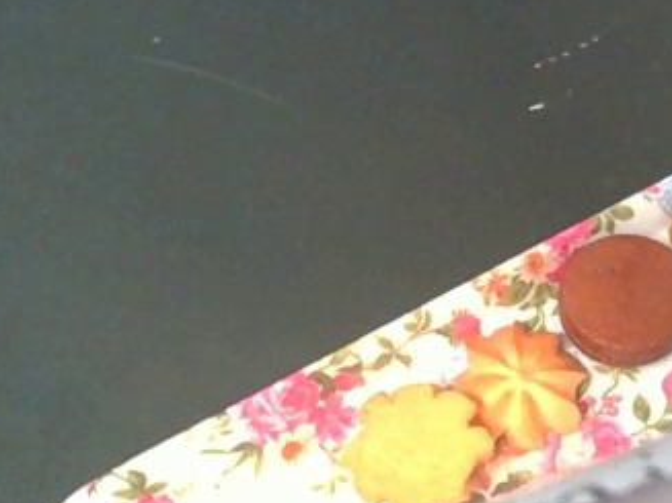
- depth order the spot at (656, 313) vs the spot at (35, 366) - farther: the spot at (35, 366)
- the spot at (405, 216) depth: 32.9 cm
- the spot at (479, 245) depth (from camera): 31.7 cm
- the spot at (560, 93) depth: 34.3 cm
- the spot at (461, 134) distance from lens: 34.2 cm
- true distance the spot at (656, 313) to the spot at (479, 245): 7.1 cm
